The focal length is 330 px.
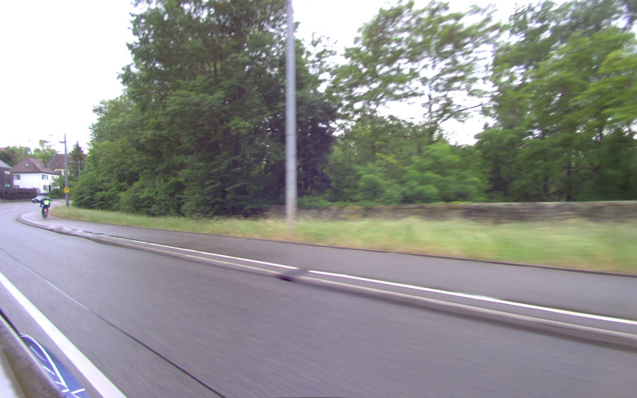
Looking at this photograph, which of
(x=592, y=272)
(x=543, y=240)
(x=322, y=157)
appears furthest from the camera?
(x=322, y=157)

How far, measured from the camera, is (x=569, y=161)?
16970 mm

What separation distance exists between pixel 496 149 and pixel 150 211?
30.2 meters

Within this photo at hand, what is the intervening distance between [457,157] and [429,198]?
2.29 m

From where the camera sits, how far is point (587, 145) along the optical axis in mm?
16934

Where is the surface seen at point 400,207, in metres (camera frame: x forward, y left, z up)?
(13.54, -3.55, -0.39)

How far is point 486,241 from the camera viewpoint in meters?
7.44

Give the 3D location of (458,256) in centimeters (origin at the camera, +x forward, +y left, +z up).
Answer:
(723, -317, -124)

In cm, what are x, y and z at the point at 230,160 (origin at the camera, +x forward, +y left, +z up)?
(1721, 432, 191)

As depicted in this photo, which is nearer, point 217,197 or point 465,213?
point 465,213

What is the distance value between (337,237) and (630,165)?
15321mm

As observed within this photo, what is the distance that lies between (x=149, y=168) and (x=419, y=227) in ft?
87.9

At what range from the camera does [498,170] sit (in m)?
24.9

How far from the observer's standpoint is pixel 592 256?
6126mm

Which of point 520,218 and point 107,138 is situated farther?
point 107,138

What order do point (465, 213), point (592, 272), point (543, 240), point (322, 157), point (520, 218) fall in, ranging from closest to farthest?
point (592, 272)
point (543, 240)
point (520, 218)
point (465, 213)
point (322, 157)

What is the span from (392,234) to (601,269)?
16.8ft

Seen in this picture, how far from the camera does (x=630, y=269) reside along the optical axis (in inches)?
218

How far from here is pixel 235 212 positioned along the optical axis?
19.6 meters

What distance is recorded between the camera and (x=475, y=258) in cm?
681

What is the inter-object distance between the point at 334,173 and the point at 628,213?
15407 mm

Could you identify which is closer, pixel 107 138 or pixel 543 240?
pixel 543 240

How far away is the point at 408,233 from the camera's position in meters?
8.68
